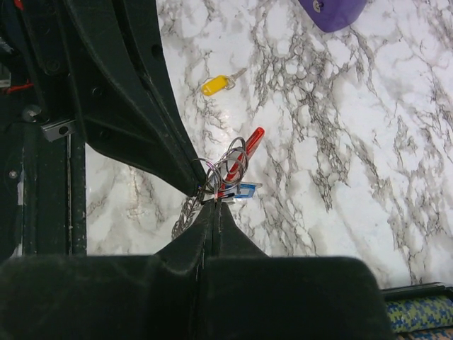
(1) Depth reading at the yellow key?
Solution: Roughly 47.4cm.
